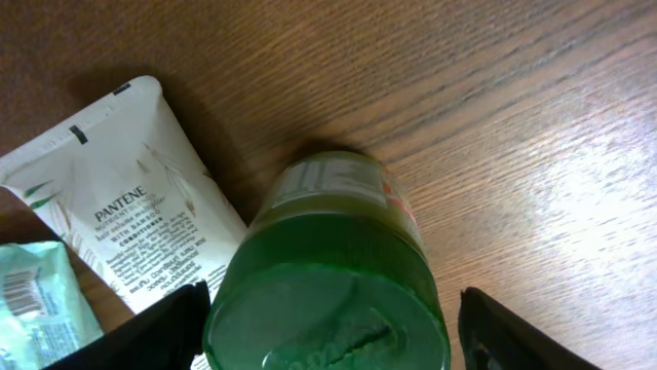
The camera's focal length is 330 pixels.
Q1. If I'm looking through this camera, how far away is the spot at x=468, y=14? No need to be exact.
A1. ~13 cm

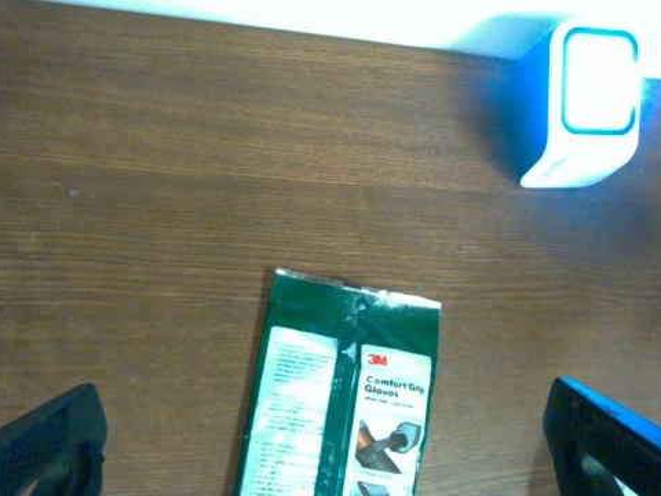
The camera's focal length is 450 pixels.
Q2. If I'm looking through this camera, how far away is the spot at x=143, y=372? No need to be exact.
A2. ~32 cm

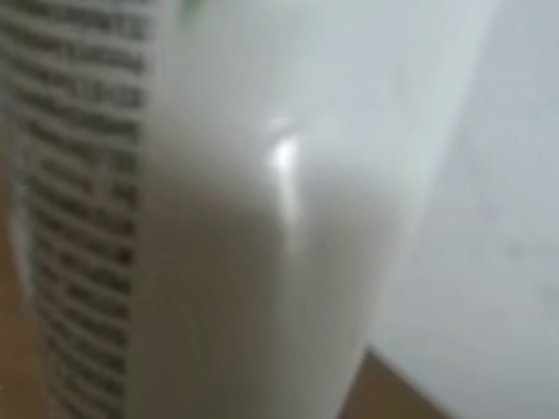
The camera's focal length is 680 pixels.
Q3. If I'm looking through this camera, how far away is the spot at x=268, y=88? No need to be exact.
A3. ~7 cm

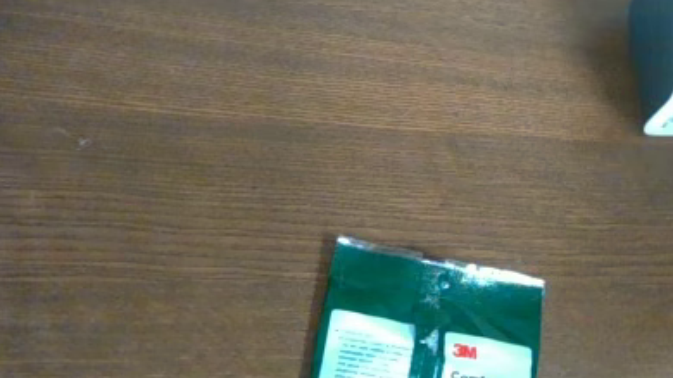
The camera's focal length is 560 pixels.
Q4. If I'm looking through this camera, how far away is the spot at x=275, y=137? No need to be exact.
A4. ~37 cm

